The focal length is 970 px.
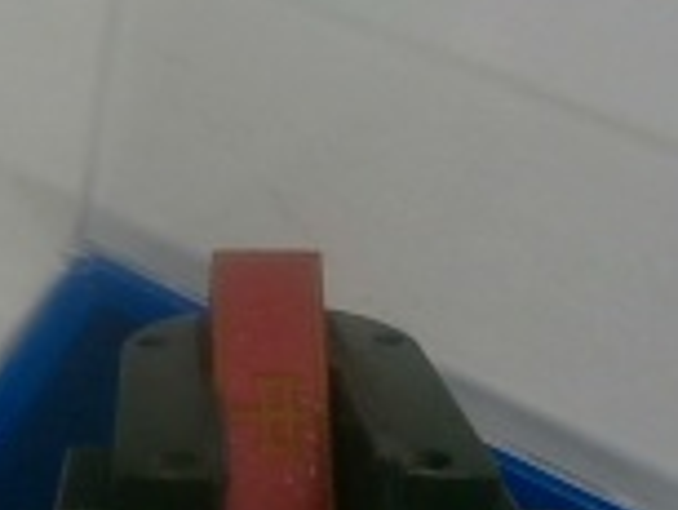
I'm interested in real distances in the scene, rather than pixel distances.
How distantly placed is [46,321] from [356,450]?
4.00 inches

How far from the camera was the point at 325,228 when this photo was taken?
0.685 ft

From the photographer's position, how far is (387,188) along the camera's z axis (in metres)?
0.22

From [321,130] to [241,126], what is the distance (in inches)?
0.71

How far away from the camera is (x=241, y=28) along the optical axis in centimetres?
23.8

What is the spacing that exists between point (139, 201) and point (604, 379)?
101 mm

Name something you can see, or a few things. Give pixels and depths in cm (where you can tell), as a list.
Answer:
- clear upright lid [573,184]
- flat red block [268,445]: 9.0 cm

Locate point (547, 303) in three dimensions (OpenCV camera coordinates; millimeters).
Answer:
(41, 10, 205)

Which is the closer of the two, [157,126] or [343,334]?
[343,334]

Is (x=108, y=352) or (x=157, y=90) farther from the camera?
(x=157, y=90)

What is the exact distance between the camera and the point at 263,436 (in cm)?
9.1

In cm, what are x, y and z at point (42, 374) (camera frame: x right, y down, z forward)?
(-5.3, 2.1, 16.5)

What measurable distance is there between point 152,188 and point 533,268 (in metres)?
0.08

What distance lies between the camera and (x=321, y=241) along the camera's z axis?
0.21 metres

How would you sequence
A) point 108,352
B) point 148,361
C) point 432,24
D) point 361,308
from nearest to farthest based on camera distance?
1. point 148,361
2. point 108,352
3. point 361,308
4. point 432,24

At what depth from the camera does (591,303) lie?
0.21 m

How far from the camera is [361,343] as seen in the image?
0.331 feet

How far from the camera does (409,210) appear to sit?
21.4 cm
